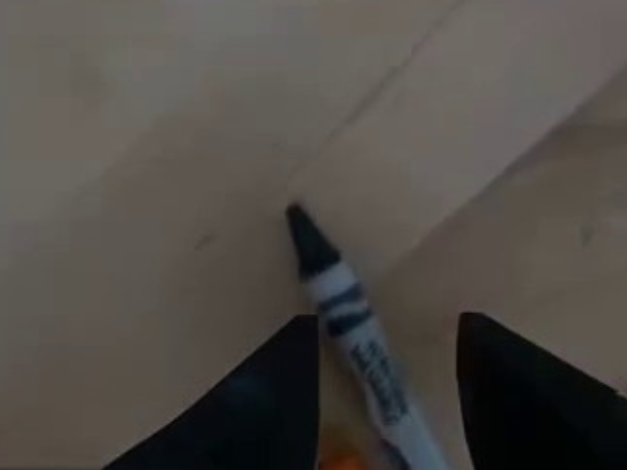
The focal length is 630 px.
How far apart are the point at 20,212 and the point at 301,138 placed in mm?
51

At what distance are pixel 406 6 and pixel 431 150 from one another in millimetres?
26

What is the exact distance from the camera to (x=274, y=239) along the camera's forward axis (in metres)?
0.11

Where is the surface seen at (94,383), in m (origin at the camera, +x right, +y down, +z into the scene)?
(-0.039, 0.026, 0.113)

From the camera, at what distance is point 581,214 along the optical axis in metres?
0.12

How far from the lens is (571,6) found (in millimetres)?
114

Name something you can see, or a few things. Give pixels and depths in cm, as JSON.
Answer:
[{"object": "grey-white crayon", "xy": [367, 368], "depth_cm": 10.9}]

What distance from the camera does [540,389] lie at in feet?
0.25

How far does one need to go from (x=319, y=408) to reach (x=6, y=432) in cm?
5.6

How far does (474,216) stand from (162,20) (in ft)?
0.22

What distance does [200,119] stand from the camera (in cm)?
11.2

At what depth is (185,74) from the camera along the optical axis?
0.11 m

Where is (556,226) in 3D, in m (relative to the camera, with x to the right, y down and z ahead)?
(0.044, -0.002, 0.114)

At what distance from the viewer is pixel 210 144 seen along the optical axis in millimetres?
112

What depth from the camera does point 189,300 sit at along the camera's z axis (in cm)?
11.3
